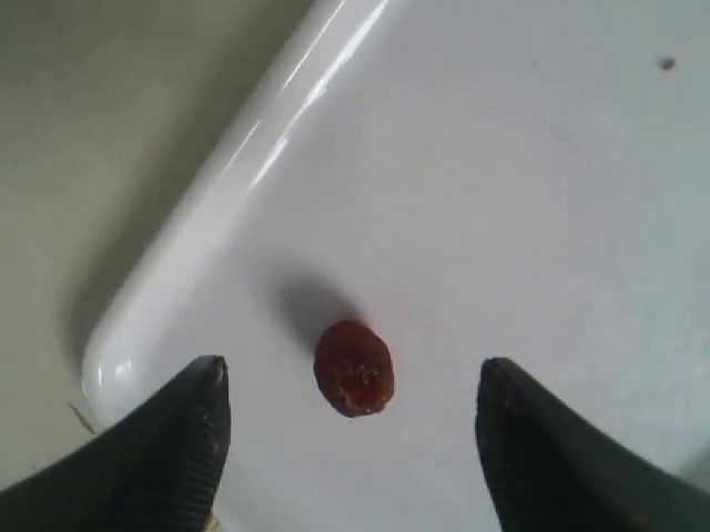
Please tell me the depth of the glossy white plastic tray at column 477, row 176 as seen from the camera.
[1] 9.7 cm [2] 16.5 cm
2
How far do I need to slide sideways to line up with the glossy white plastic tray?
[1] right: 3.9 cm [2] left: 3.9 cm
1
